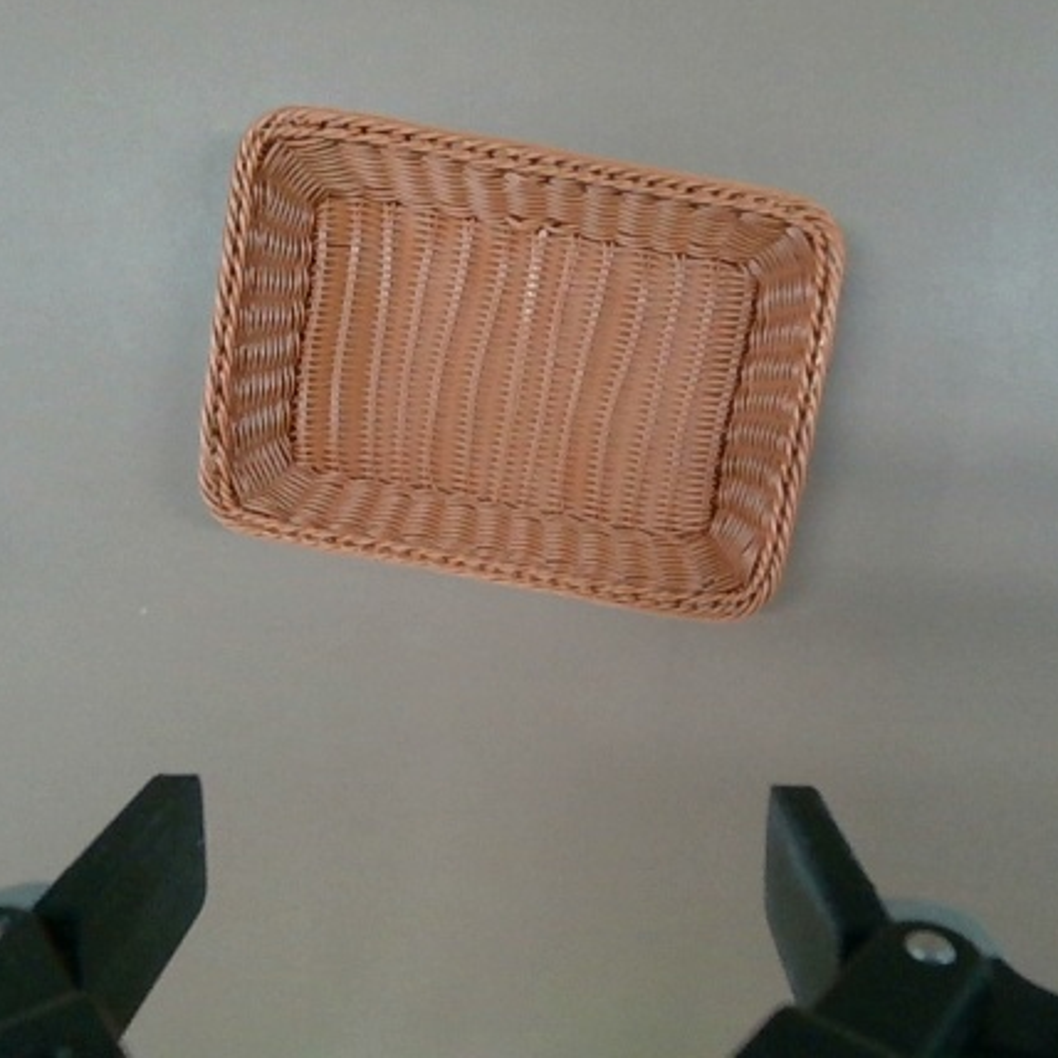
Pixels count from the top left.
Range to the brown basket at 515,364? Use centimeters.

about 60.1 centimeters

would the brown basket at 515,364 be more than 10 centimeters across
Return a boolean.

true

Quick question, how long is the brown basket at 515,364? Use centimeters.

about 34.3 centimeters

